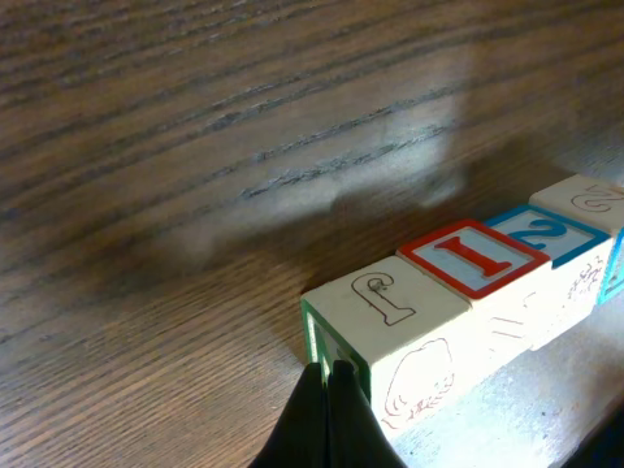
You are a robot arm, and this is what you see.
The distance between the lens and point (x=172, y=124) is 3.1 inches.
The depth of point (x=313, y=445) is 2.5 inches.
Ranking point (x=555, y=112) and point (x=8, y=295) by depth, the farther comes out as point (x=555, y=112).
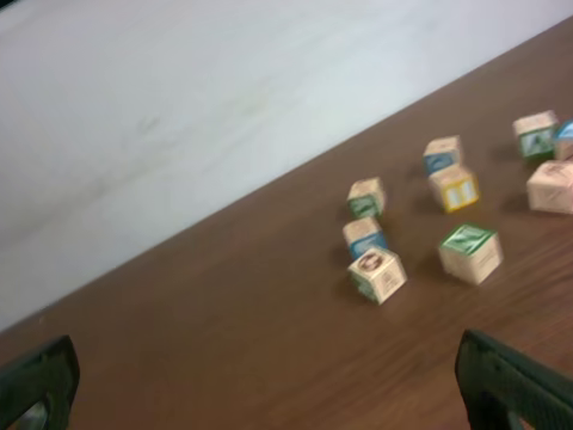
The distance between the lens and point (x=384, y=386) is 10.6 inches.
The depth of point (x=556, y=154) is 14.6 inches.
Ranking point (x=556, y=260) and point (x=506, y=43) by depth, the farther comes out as point (x=506, y=43).
